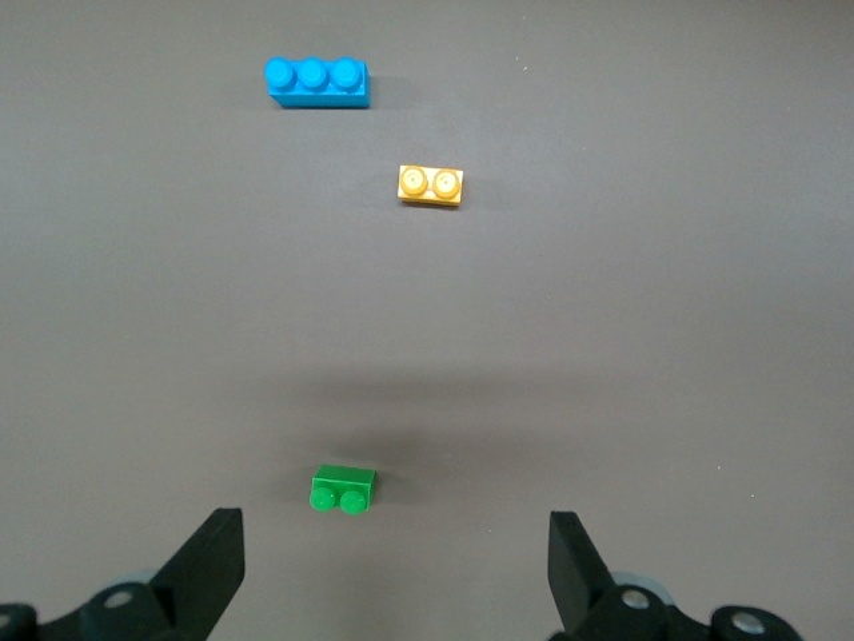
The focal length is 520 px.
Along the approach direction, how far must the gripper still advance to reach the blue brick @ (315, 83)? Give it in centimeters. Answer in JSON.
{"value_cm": 34.0}

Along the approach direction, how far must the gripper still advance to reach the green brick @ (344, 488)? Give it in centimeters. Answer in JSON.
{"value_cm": 37.0}

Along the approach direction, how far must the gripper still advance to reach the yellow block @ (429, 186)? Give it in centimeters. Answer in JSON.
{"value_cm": 35.1}

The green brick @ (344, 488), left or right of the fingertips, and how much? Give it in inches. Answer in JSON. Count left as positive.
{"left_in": 3.2}

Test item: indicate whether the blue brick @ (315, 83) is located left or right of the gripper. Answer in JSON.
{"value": "left"}

